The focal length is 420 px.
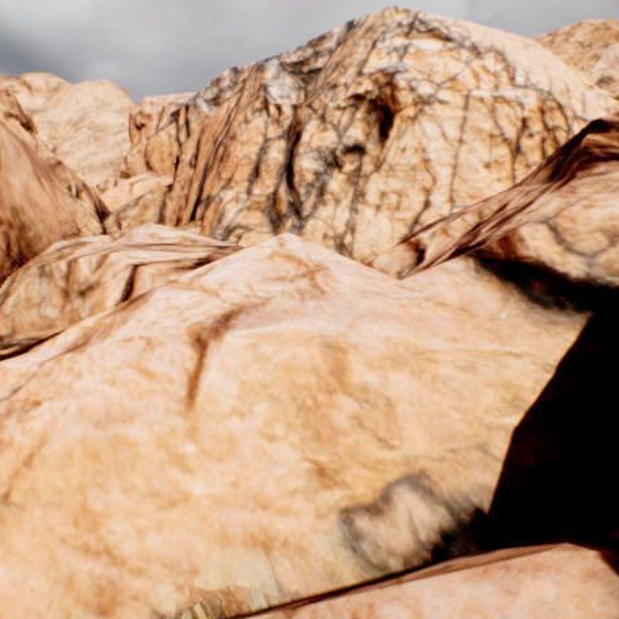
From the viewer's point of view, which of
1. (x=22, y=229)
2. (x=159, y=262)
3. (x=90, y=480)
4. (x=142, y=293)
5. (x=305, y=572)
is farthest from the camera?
(x=22, y=229)

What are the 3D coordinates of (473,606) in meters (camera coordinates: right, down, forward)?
(0.91, 1.66, 2.46)

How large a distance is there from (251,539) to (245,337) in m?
1.89

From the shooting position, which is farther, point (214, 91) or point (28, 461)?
point (214, 91)

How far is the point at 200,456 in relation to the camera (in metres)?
3.87

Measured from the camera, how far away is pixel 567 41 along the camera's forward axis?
6154 centimetres

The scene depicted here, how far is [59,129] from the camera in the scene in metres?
41.5

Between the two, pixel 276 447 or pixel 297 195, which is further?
pixel 297 195

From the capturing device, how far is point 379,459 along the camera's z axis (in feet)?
12.8

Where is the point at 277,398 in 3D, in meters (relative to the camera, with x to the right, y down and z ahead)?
(-0.32, 0.87, 4.13)

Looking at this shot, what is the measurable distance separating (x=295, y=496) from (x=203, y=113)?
1321 inches

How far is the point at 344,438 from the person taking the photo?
3.99 meters

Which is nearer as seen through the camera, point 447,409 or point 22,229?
point 447,409

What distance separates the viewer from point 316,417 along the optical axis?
4.06 meters

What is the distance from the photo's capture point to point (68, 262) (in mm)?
6871

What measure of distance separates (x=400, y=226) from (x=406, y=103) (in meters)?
4.60

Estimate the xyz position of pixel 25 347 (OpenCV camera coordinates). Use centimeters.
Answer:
(-403, 54, 578)

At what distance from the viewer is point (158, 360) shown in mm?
4261

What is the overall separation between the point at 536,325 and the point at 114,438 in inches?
181

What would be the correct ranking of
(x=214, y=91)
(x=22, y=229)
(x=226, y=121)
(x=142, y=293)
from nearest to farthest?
1. (x=142, y=293)
2. (x=22, y=229)
3. (x=226, y=121)
4. (x=214, y=91)

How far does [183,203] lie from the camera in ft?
79.2

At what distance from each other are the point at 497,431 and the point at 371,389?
3.95 ft

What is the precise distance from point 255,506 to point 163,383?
147 centimetres
